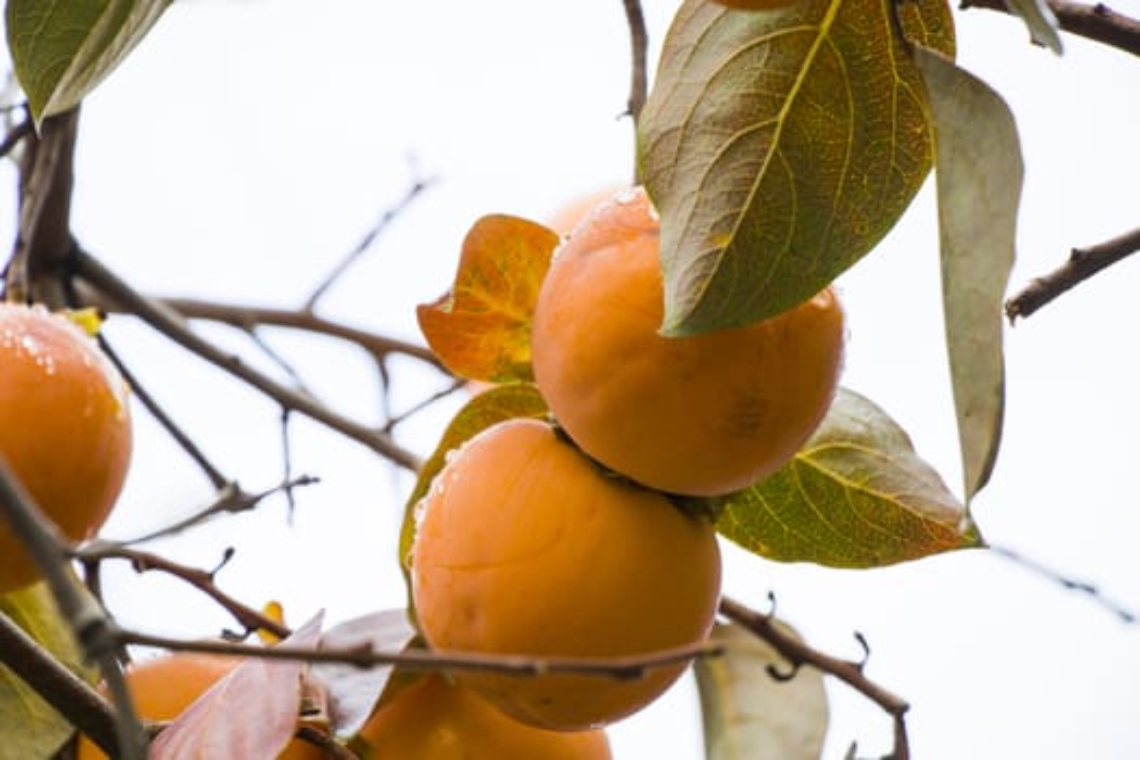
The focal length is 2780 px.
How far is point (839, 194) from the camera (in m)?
0.686
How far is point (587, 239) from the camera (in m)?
0.699
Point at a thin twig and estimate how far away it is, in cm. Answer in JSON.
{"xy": [444, 656], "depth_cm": 57.8}
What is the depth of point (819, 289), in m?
0.674
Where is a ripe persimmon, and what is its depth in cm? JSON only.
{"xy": [559, 574], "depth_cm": 68.5}
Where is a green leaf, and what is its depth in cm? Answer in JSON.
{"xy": [976, 248], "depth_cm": 63.1}
